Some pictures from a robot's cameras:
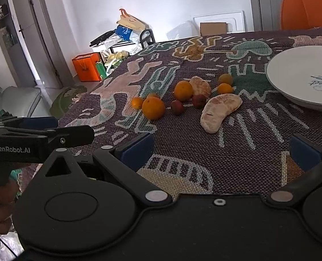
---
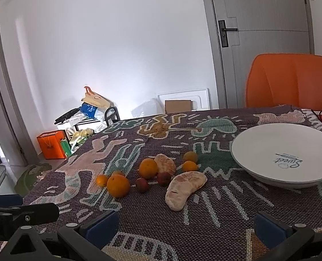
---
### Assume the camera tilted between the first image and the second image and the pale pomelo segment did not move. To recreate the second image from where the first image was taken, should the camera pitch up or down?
Up.

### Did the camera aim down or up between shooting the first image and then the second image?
Up.

